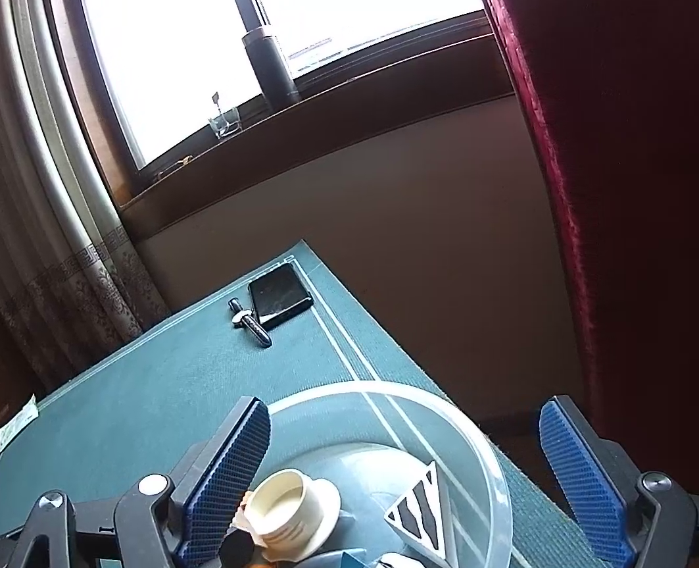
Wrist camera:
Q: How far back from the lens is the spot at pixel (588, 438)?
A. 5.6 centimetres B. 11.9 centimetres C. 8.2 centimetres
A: C. 8.2 centimetres
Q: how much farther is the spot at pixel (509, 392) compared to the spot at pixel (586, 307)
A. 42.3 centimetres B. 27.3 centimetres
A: A. 42.3 centimetres
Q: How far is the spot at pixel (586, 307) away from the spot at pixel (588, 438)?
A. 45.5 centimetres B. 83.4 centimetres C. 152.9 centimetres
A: A. 45.5 centimetres
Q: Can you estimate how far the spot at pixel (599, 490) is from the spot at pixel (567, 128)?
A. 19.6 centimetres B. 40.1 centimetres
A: B. 40.1 centimetres
